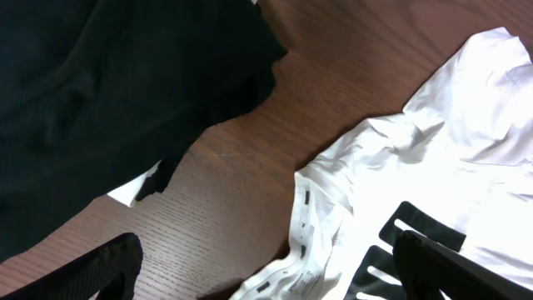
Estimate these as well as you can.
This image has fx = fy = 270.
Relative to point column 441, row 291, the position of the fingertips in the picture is higher.
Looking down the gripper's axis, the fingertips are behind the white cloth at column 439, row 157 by 19.2 centimeters.
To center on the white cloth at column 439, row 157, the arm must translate right.
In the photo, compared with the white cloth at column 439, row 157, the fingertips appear lower.
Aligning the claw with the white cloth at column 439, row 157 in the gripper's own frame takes 18.8 centimeters to the right and 6.4 centimeters down.
